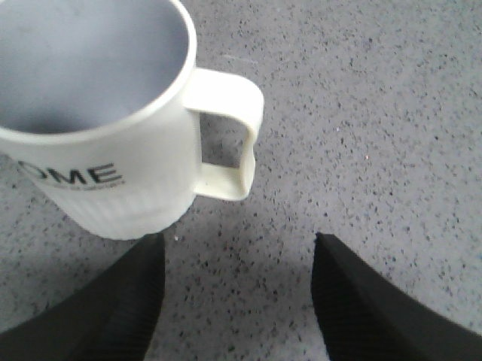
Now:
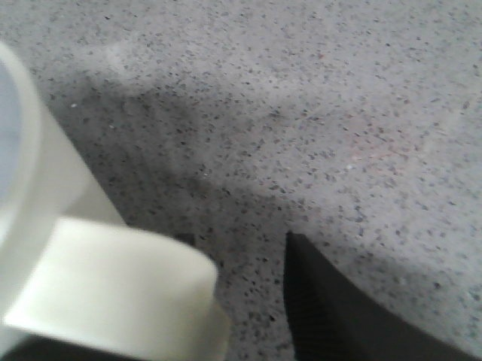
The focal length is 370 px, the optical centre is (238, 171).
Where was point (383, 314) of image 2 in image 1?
on the gripper
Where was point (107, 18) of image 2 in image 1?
out of view
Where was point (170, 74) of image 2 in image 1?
out of view
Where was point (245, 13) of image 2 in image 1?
out of view
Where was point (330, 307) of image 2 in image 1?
on the gripper
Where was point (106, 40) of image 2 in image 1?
out of view
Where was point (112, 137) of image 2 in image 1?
out of view
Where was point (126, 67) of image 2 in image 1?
out of view
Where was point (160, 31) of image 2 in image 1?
out of view
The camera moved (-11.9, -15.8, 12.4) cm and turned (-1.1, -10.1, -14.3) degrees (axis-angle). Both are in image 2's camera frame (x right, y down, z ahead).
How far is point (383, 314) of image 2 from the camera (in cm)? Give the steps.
Same point in image 1: it moves with the camera, so can't triangulate
Depth by eye ~ 6.8 cm
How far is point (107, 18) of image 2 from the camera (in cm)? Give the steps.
Same point in image 1: out of view, so can't triangulate
Depth by eye ~ 22.1 cm
